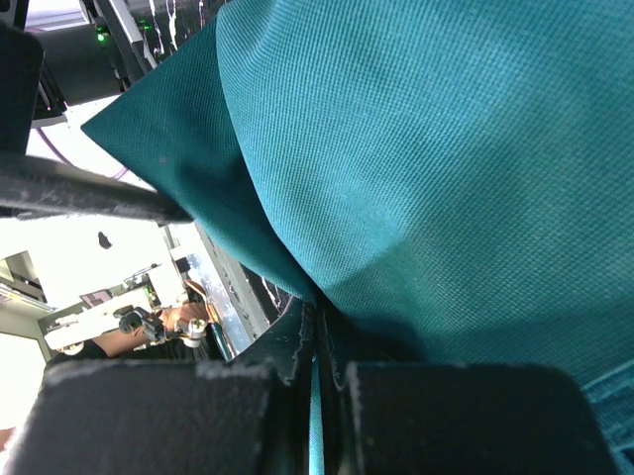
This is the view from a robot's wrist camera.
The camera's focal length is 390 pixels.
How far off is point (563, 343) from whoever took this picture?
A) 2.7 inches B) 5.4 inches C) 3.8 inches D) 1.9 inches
A
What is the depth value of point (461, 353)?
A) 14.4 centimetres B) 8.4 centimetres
B
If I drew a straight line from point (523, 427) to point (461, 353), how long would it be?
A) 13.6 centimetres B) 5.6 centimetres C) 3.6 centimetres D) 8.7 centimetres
B
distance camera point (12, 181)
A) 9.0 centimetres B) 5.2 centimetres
A
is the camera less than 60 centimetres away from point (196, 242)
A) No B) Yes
B
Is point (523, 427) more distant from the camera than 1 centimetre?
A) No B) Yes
B
